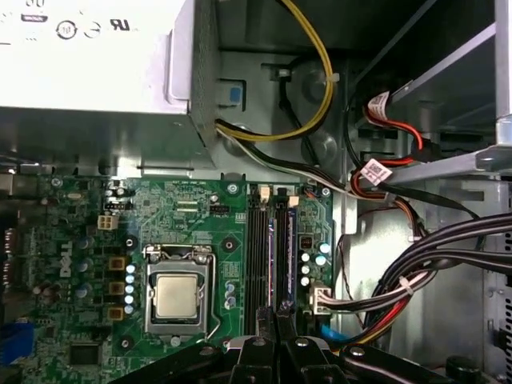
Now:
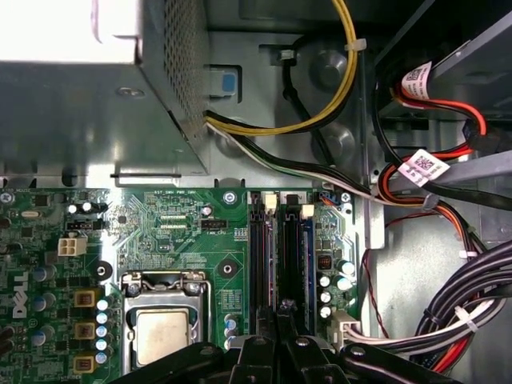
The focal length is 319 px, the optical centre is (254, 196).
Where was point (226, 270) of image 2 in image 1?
[228, 246]
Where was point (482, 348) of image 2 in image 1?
[433, 318]
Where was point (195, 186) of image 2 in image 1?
[205, 178]
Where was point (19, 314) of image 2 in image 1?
[65, 274]
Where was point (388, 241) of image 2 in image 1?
[360, 228]
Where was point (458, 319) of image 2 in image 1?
[400, 285]
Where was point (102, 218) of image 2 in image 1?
[130, 201]
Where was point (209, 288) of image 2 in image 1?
[214, 259]
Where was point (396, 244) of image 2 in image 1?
[367, 231]
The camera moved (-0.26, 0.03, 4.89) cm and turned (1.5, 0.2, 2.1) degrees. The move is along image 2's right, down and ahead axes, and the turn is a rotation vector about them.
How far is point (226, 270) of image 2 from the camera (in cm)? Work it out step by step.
In image 1: (228, 246)
Lens distortion: small
Without the rotation = (228, 246) rotated by (-1.5, -0.2, -2.1) degrees = (229, 256)
Shift in y = 256 - 270 = -14 px
Pixels from centre = 256 - 196 = 60 px
Depth = (focal length * move down - pixels from centre * move ahead) / shift = (319 * 0.03 - 60 * 4.89) / (-14) = (9.57 - 293.4) / (-14) = -283.83 / (-14) = 20.3 cm
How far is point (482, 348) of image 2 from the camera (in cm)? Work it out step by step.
In image 1: (433, 318)
Lens distortion: small
Without the rotation = (433, 318) rotated by (-1.5, -0.2, -2.1) degrees = (438, 321)
Shift in x = 438 - 482 = -44 px
Pixels from centre = 438 - 254 = 184 px
Depth = (focal length * move right - pixels from centre * move ahead) / shift = (319 * (-0.26) - 184 * 4.89) / (-44) = (-82.94 - 899.76) / (-44) = -982.7 / (-44) = 22.3 cm
